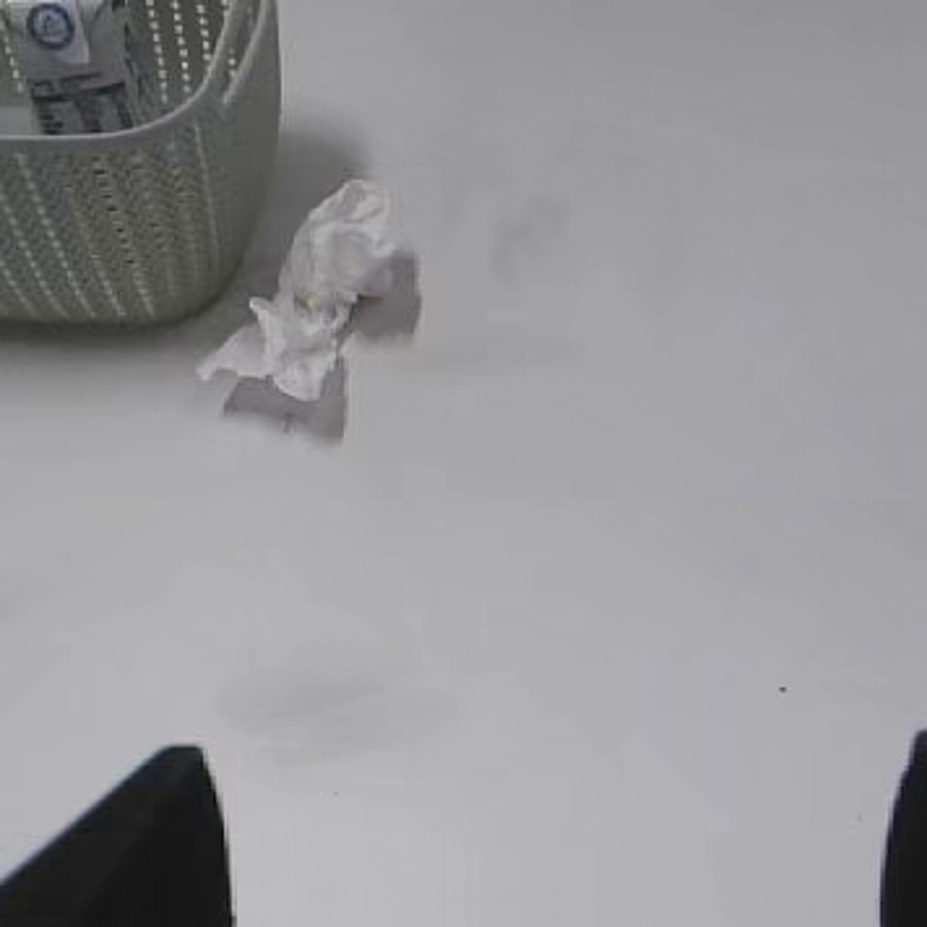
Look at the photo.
[request] How far apart sideways are the gripper tips and the crumpled tissue near (x=313, y=313), and in what direction in millimeters? Reply in plain English.
[reply] Measured sideways from the fingers, the position of the crumpled tissue near (x=313, y=313) is 82mm to the left.
[request] Say the move that gets the fingers lined up with the basket near (x=27, y=196). In millimeters, please. Reply in plain English.
[reply] Before approaching the basket near (x=27, y=196), the arm must first move 161mm to the left and 16mm up.
[request] Is the crumpled tissue near (x=313, y=313) beyond where the jaws end up after a 880mm advance along their pointing direction?
[reply] No
[request] would 600mm of forward travel leave the gripper short of the basket near (x=27, y=196)
[reply] No
